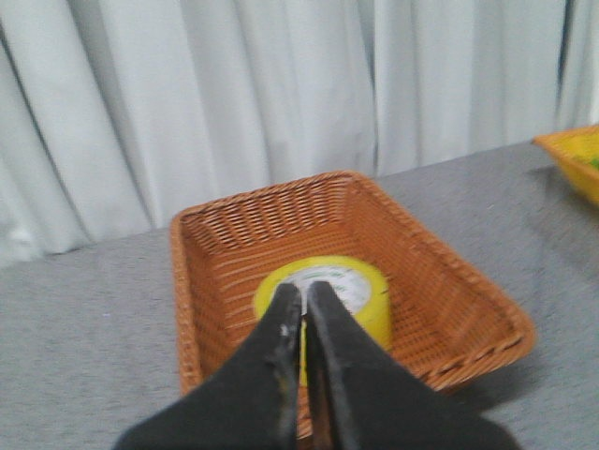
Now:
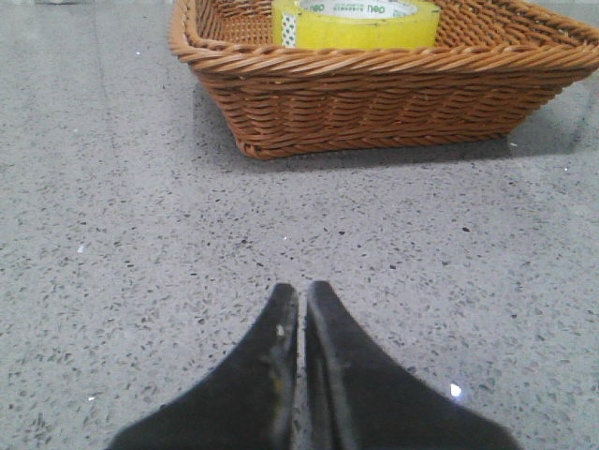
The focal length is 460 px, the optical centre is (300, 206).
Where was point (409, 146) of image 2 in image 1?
hidden
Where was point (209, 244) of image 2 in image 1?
out of view
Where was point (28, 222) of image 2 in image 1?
out of view
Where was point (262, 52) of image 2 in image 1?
hidden
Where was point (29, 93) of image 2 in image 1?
[59, 410]
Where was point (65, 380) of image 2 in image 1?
out of view
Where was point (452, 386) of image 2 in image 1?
out of view
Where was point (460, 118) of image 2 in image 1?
hidden
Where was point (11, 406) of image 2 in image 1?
out of view
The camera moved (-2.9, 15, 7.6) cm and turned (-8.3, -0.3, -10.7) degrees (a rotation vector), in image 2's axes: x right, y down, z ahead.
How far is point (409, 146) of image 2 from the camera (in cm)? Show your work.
Same point in image 1: hidden, so can't triangulate
Depth by eye ~ 28.1 cm
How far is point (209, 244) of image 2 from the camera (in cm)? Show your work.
Same point in image 1: out of view, so can't triangulate
Depth by eye ~ 20.0 cm
